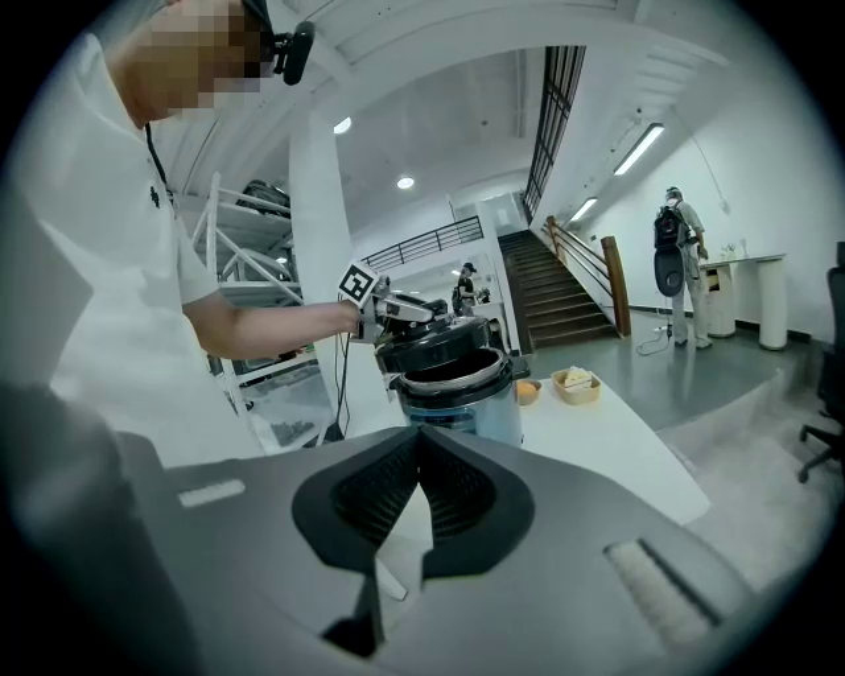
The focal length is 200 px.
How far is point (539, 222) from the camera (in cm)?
445.5
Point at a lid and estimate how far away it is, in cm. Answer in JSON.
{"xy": [439, 343], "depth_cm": 29.4}
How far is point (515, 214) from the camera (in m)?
5.947
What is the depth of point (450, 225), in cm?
645.4
